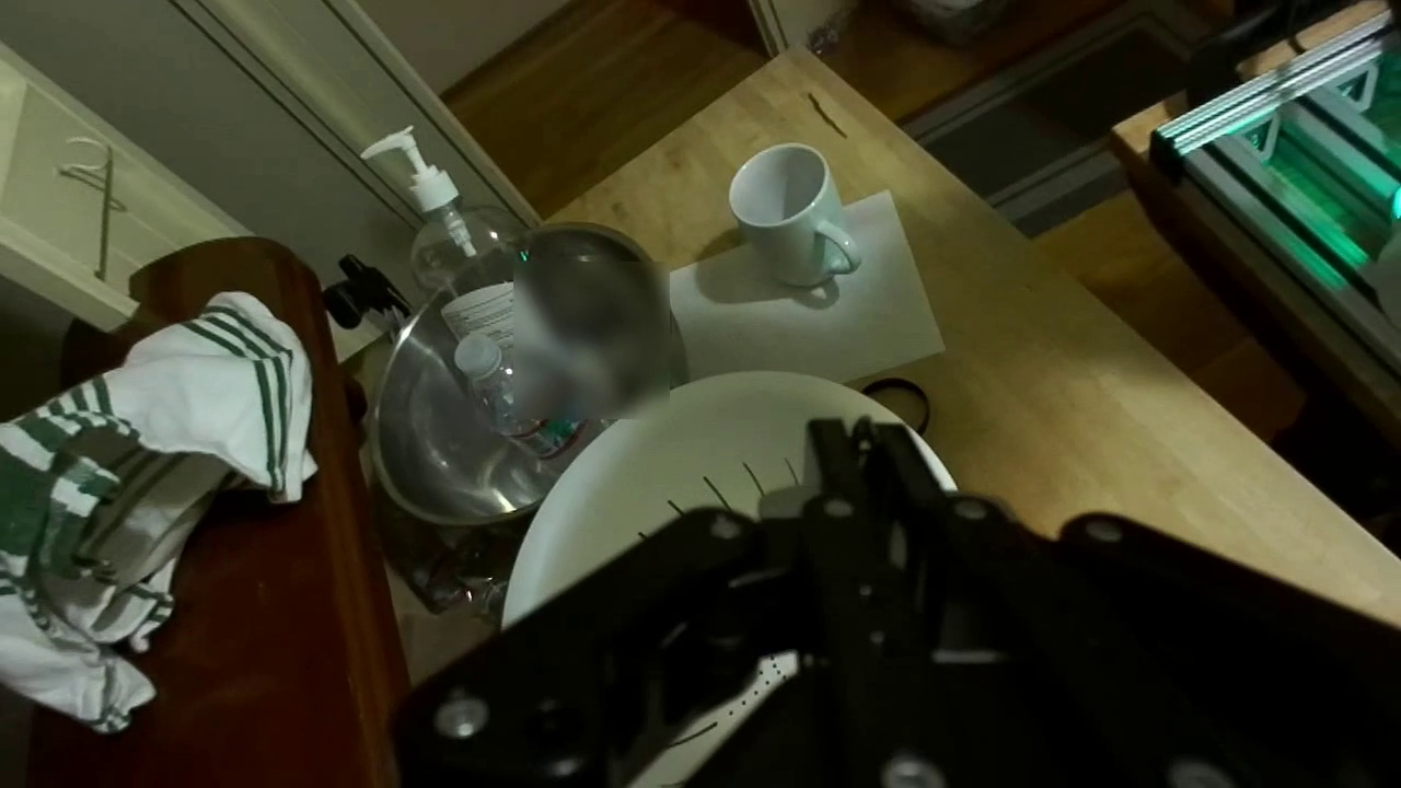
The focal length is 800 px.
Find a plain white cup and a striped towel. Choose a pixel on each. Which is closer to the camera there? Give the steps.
Plain white cup: at (800, 228), depth ~ 60.7 cm
Striped towel: at (177, 428), depth ~ 48.7 cm
Depths: 48.7 < 60.7
Closer to the camera: striped towel
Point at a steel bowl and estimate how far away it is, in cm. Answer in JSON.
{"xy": [454, 472], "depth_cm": 64.7}
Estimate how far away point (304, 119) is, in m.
1.863
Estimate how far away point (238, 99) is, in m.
1.770
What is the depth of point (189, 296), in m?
0.766
